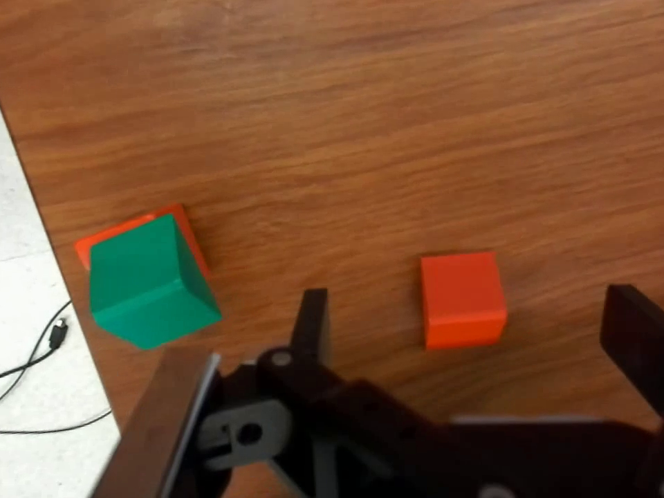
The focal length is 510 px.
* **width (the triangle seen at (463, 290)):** 3.1 cm
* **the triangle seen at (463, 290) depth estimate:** 19.2 cm
